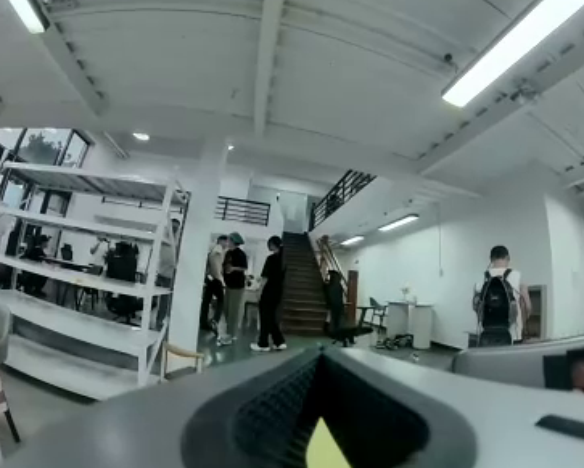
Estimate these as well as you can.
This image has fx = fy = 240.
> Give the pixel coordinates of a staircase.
(300, 279)
